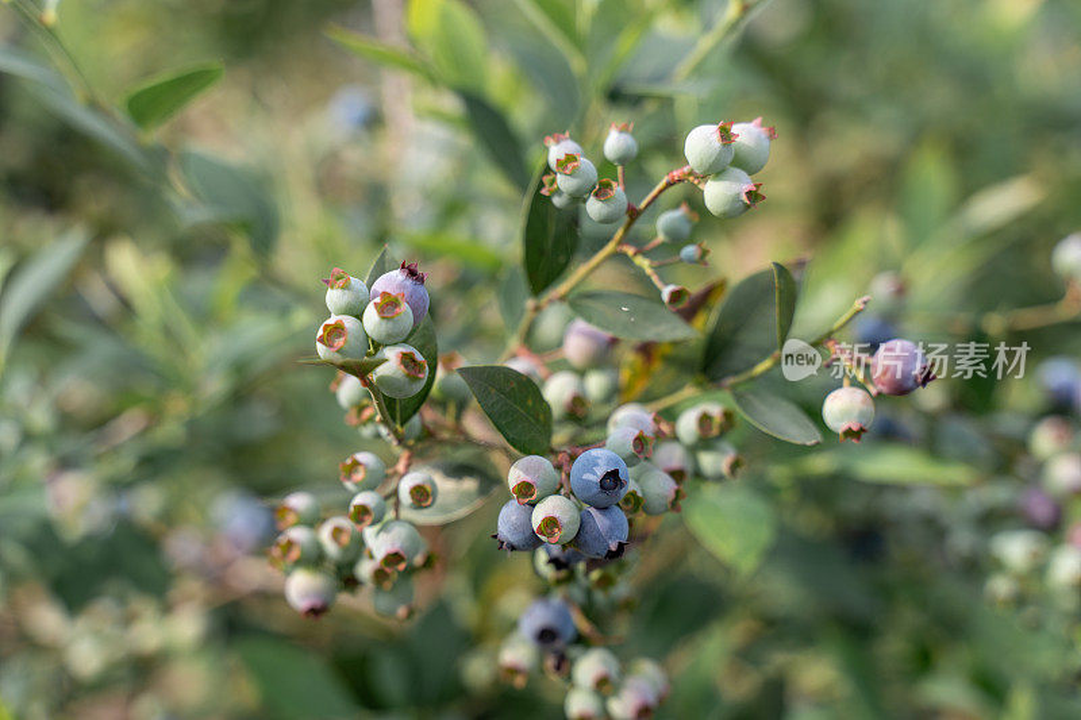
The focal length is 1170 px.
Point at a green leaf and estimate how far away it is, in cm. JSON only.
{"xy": [546, 238], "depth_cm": 28.9}
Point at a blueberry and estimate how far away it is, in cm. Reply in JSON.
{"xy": [900, 368], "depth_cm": 26.3}
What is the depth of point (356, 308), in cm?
23.8
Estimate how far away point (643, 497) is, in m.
0.26
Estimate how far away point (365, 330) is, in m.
0.24
